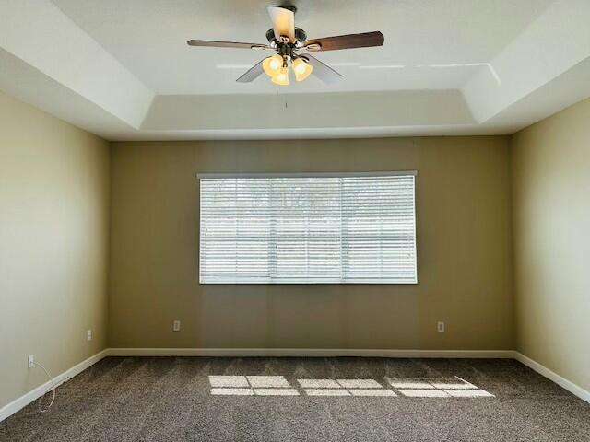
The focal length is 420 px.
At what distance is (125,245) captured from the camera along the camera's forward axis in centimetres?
488

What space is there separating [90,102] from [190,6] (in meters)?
1.38

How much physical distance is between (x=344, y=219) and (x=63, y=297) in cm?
301

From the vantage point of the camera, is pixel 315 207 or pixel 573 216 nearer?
pixel 573 216

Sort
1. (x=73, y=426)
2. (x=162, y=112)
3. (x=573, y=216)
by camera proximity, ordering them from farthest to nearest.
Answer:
1. (x=162, y=112)
2. (x=573, y=216)
3. (x=73, y=426)

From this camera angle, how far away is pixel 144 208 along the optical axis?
4.88 m

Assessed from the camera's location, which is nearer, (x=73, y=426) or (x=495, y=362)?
(x=73, y=426)

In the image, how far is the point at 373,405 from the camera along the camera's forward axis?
3418 mm

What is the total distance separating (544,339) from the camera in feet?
13.4

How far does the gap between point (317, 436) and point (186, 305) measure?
2450 millimetres

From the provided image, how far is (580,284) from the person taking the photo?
3596 mm

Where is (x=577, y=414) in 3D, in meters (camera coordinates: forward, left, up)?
(3.22, -2.19, -1.51)

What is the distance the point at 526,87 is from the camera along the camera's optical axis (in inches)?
131

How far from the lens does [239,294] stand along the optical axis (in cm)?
480

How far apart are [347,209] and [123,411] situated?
9.76ft

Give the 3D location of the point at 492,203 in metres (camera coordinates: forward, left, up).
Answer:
(4.73, -2.25, 0.19)

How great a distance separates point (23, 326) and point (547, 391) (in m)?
4.54

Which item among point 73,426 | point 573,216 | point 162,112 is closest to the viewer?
point 73,426

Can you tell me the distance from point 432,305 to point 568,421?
5.74ft

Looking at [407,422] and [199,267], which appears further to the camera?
[199,267]

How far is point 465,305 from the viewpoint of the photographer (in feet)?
15.4

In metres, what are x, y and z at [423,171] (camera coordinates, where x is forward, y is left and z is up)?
(4.77, -1.48, 0.57)

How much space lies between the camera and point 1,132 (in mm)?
3227
